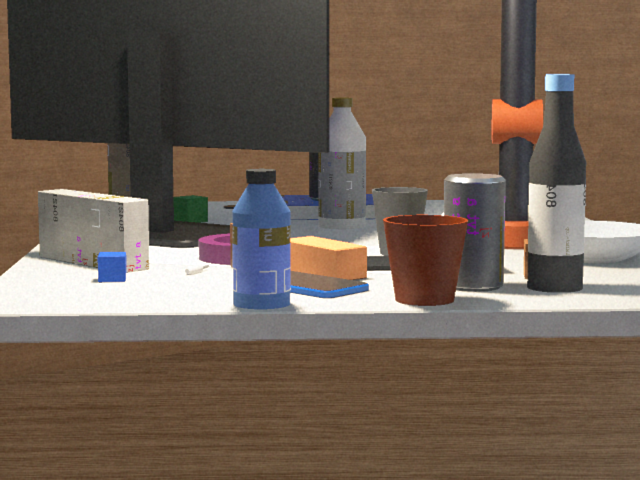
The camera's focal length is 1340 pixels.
The camera is separated from the cube seen at [191, 208] by 2.0 m.
Of the bottle seen at [557, 196] and the point at [183, 153], the one with the larger depth is the point at [183, 153].
The estimated depth of the point at [425, 30] from the camera is 5.3 m.
The distance from the cube seen at [191, 208] to the bottle seen at [557, 196] is 0.7 m.
Looking through the camera, the point at [417, 241] is about 1.3 m away.
The range from the camera to the cup seen at [425, 257] is 1.3 m.
Of the point at [635, 356] and the point at [627, 279], the camera is closer to the point at [627, 279].
